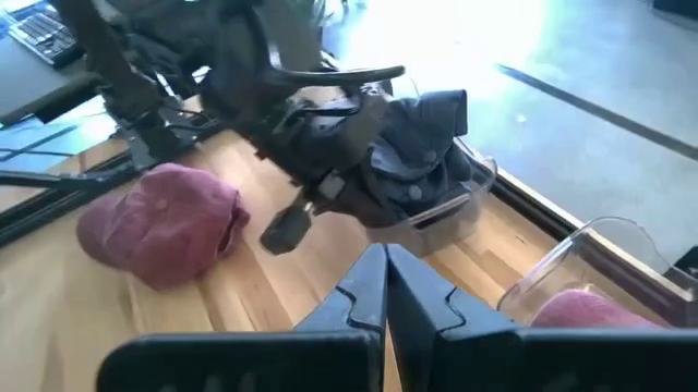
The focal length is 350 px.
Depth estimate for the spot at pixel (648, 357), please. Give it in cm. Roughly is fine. Roughly 3 cm from the viewpoint.
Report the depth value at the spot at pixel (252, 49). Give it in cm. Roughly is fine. I'd estimate 23 cm.
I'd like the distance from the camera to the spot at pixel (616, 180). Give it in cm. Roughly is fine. That's 146 cm.
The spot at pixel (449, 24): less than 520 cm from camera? Yes
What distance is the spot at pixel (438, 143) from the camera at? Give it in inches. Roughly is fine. It's about 17 in away.
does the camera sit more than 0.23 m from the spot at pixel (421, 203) Yes
